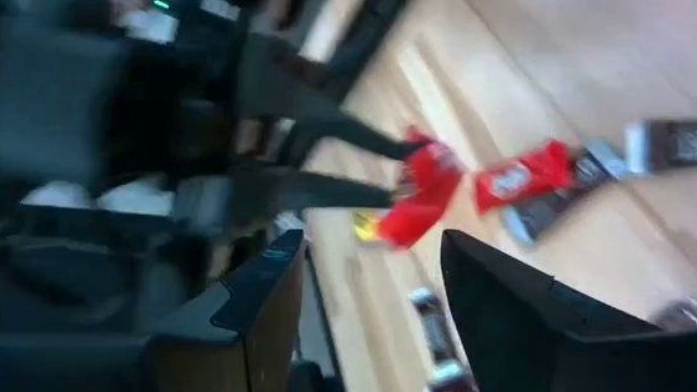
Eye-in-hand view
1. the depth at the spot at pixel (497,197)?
0.323 meters.
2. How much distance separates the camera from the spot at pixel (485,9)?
0.366 meters.
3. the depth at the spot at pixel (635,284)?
0.248 meters.
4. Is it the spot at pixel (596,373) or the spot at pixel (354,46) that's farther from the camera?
The spot at pixel (354,46).
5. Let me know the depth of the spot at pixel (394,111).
0.465 meters.
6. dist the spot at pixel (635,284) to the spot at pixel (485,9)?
0.258 meters.
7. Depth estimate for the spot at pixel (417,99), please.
0.433 meters.
